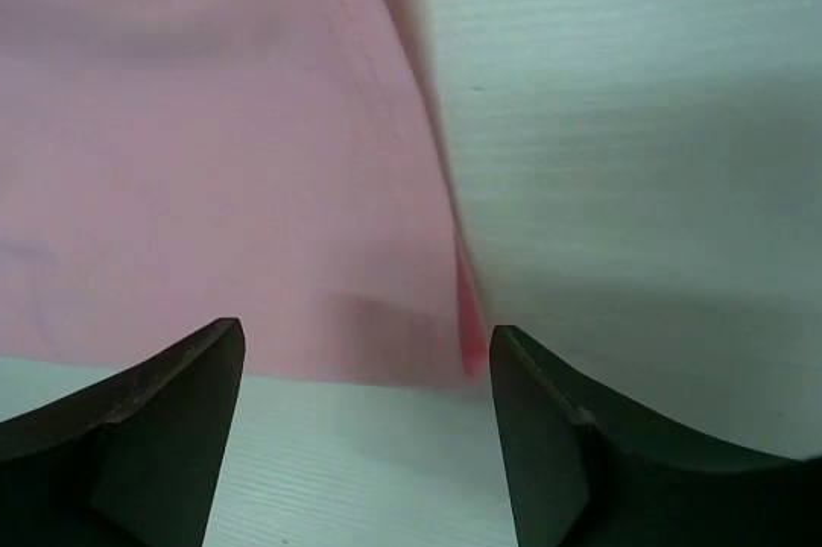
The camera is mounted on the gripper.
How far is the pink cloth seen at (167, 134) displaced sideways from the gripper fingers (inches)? Just about 2.6 in to the left.
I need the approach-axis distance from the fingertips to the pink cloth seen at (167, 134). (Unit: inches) 3.0 in along the approach axis.
